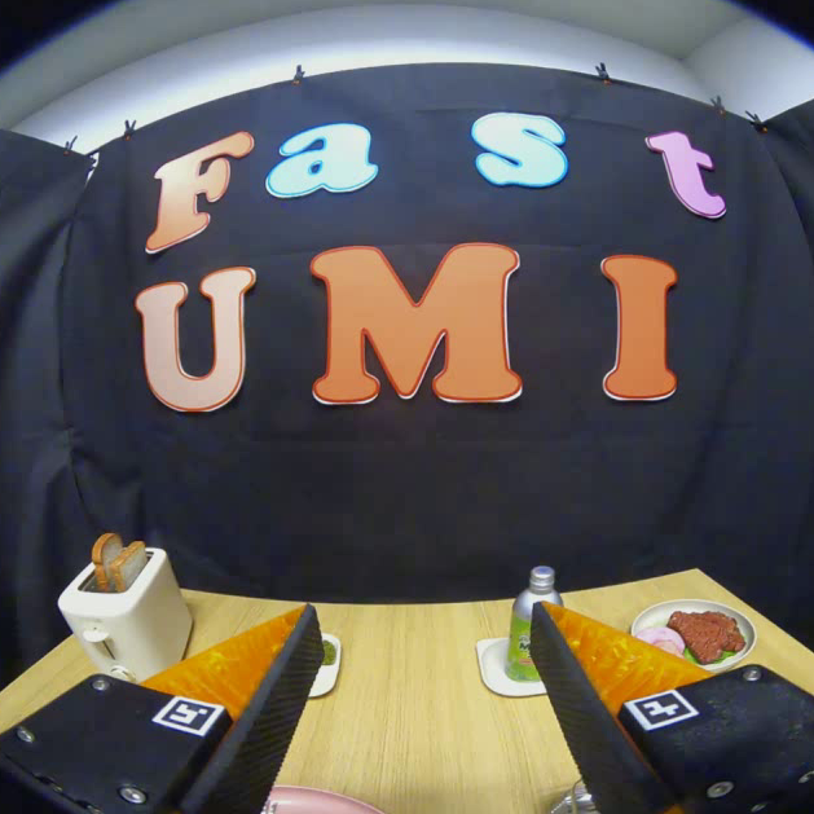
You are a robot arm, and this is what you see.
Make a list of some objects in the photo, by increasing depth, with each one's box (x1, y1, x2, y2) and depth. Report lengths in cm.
1. white toaster: [58, 546, 193, 682], 37.3 cm
2. bread slice: [107, 541, 148, 593], 44.2 cm
3. bread slice: [92, 532, 123, 591], 44.3 cm
4. green bottle: [505, 566, 563, 682], 45.2 cm
5. brown meat: [668, 612, 745, 664], 45.6 cm
6. pink letter: [646, 131, 726, 219], 60.4 cm
7. blue letter: [472, 113, 568, 188], 62.6 cm
8. blue letter: [267, 123, 378, 198], 64.3 cm
9. orange letter: [146, 132, 254, 254], 65.3 cm
10. orange letter: [311, 243, 522, 405], 68.7 cm
11. orange letter: [602, 255, 677, 400], 70.2 cm
12. orange letter: [135, 267, 256, 412], 70.8 cm

